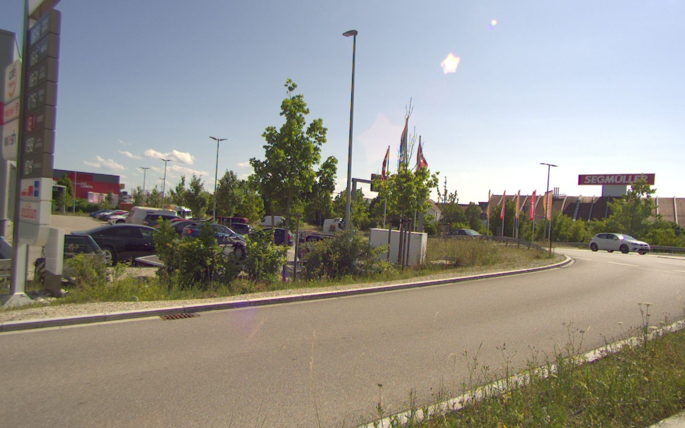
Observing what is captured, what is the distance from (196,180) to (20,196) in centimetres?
2899

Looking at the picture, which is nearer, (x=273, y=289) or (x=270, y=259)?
(x=273, y=289)

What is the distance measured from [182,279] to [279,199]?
366 centimetres

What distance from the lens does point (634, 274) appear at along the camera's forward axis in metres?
12.1

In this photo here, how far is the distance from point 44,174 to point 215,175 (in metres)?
24.7

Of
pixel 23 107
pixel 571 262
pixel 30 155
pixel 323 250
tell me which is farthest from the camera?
pixel 571 262

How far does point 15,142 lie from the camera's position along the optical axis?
7197 mm

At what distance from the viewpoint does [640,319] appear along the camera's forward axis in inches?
258

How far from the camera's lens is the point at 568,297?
8.21 m

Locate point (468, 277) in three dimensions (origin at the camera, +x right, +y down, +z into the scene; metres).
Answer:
(3.25, 1.59, 10.71)

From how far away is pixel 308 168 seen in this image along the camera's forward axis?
12.2m

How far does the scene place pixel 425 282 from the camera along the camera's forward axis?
951 cm

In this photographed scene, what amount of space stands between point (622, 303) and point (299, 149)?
25.5 feet

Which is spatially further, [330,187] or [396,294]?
[330,187]

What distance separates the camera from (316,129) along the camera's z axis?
1162cm

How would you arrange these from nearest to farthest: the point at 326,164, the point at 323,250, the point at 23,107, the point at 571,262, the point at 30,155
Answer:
1. the point at 30,155
2. the point at 23,107
3. the point at 326,164
4. the point at 323,250
5. the point at 571,262

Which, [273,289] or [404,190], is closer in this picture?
[273,289]

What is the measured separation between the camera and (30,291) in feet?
26.8

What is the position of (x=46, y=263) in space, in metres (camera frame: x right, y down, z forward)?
(-6.23, 1.00, 8.30)

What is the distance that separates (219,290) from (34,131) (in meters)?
4.03

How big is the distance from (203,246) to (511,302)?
6.72m

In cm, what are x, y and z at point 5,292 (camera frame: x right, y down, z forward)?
(-629, 140, 734)

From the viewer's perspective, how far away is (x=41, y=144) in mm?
6422
